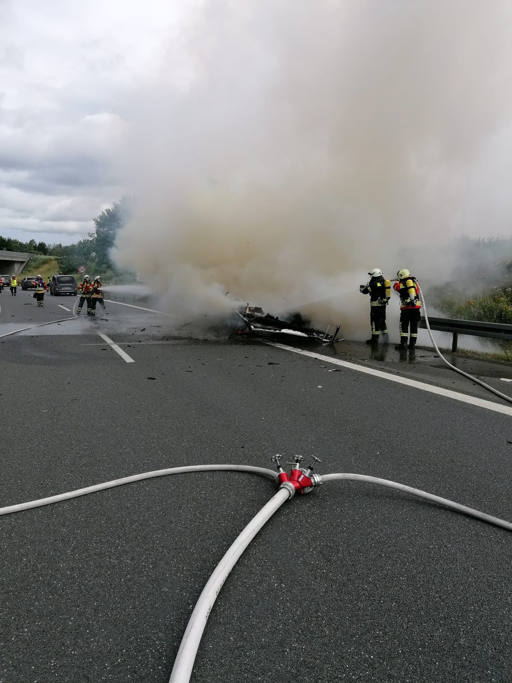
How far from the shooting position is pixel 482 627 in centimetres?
202

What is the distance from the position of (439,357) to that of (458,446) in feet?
16.1

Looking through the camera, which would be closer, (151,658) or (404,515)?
(151,658)

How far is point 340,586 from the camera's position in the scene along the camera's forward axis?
7.44ft

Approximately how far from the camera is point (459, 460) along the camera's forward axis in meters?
3.80

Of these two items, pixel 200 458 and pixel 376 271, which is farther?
pixel 376 271

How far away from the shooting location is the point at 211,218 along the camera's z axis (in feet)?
38.7

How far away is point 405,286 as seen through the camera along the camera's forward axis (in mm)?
9820

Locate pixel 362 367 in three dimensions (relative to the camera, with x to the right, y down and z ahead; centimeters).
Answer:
(160, 40, 765)

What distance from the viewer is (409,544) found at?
2631 mm

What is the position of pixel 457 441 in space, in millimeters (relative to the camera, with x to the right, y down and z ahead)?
(1690, 840, 4254)

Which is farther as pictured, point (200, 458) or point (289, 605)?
point (200, 458)

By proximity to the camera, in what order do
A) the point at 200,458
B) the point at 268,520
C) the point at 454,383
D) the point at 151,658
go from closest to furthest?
the point at 151,658 < the point at 268,520 < the point at 200,458 < the point at 454,383

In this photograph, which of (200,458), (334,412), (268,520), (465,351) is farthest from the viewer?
(465,351)

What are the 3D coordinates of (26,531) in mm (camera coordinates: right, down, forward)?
(-1243, 1029, 2748)

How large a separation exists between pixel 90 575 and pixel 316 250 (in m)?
9.83

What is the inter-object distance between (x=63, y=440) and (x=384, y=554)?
2870 millimetres

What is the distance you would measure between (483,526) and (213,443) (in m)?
2.11

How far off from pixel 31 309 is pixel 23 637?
74.9 feet

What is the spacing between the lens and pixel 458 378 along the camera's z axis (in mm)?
6980

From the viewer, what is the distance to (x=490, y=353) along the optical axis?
33.1 feet

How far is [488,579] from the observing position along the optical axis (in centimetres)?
234

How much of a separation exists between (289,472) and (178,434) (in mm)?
1299
